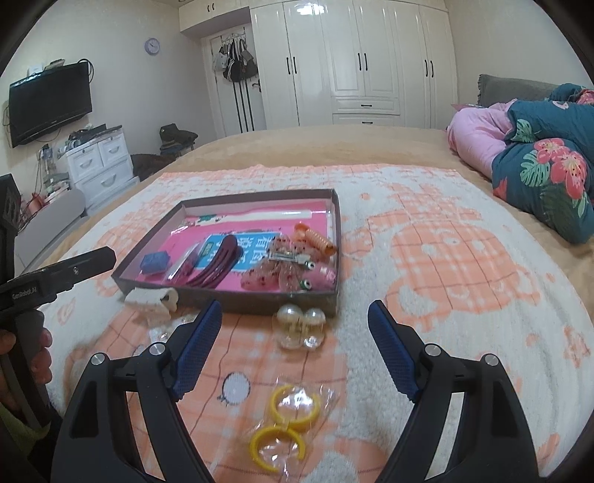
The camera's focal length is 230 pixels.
depth from camera for the pearl clip at [301, 325]
A: 182 mm B: 382 mm
A
Give the depth of the surface at [126, 106] relative to the camera.
A: 6354 mm B: 671 mm C: 1420 mm D: 3004 mm
C
Using depth, how far is the pearl clip at [301, 325] from the surface at [319, 366]?
A: 57 mm B: 39 mm
B
Work out how far the surface at [319, 366] is from the camera's viewpoint.
A: 169 mm B: 862 mm C: 501 mm D: 291 mm
A
I want to know how far the surface at [183, 217] is from the camera.
A: 857 mm B: 424 mm C: 209 mm D: 103 mm
B
Can you estimate how far the surface at [181, 78] is from the surface at [183, 217]?
A: 1358 mm B: 2923 mm
B
How far off is the surface at [327, 57] from the surface at [293, 168]?
A: 2277 mm B: 1035 mm C: 214 mm D: 470 mm
A
